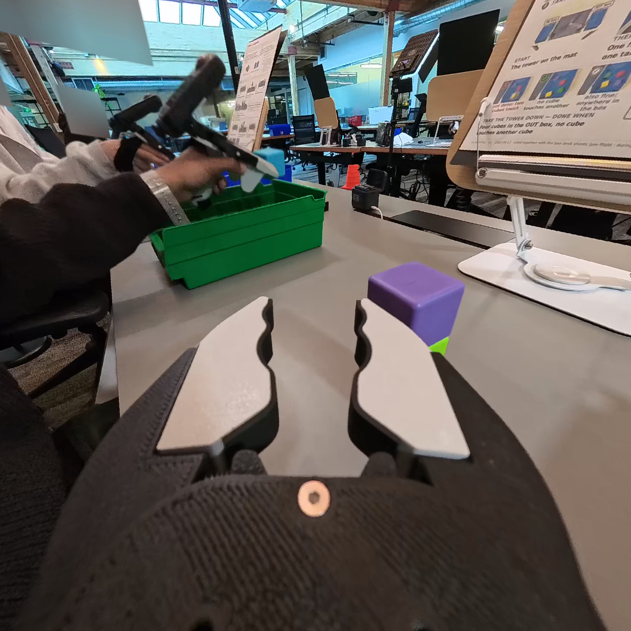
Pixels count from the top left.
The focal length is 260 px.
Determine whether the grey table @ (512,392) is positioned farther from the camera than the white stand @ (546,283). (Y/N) N
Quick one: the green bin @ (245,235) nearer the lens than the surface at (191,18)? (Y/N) Y
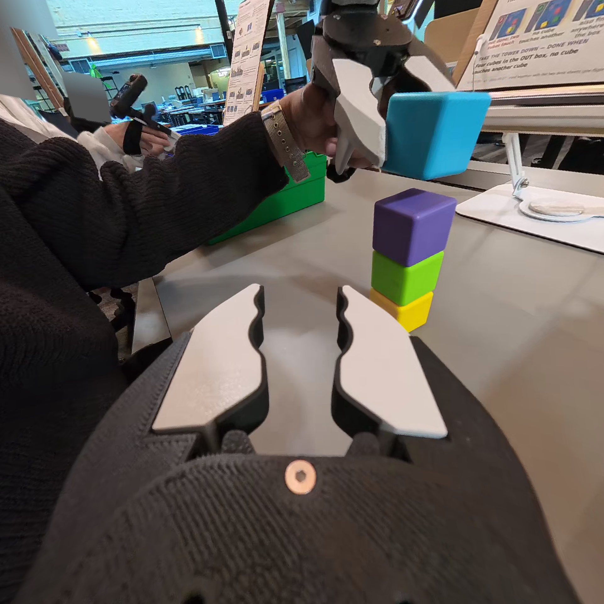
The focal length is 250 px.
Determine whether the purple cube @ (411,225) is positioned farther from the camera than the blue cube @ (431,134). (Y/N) Y
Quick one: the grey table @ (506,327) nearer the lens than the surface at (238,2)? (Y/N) Y
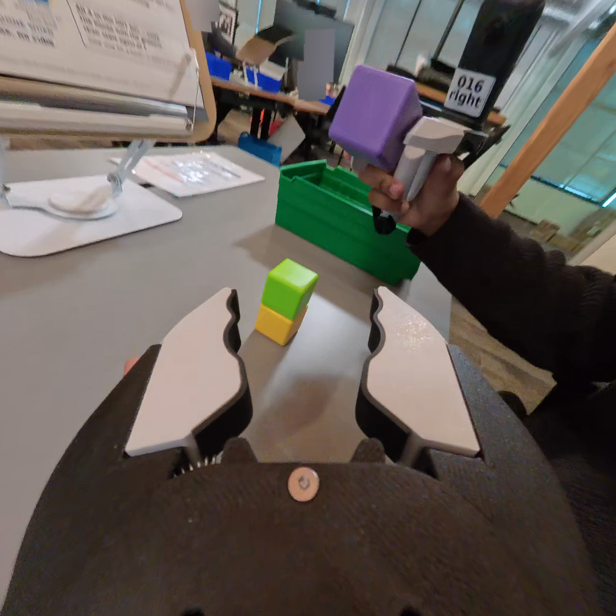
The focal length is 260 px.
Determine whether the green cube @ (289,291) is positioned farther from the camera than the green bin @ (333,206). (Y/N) N
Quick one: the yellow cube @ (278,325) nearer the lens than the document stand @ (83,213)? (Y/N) Y
